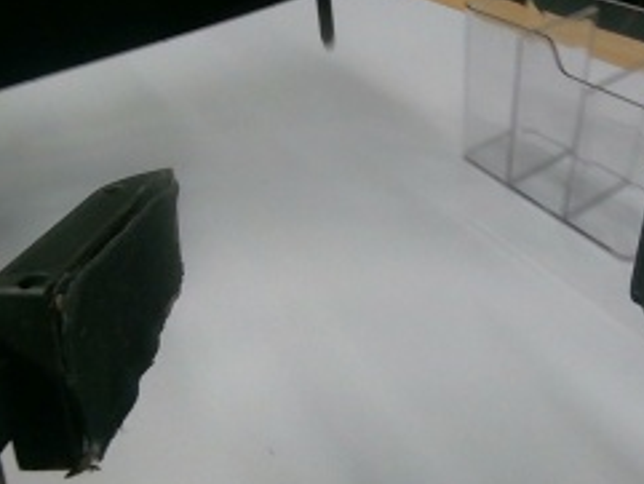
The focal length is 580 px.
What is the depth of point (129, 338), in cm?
7.8
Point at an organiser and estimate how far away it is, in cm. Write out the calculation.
Pixel: (607, 49)
Edges: (558, 214), (619, 4)
Apparent span = √((619 - 558)² + (214 - 4)²) = 219 px
Actual span ≈ 11.5 cm
Depth = focal length × actual span / apparent span = 580 × 11.5 / 219 = 30.5 cm
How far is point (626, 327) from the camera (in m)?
0.258
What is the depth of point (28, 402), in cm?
6.6
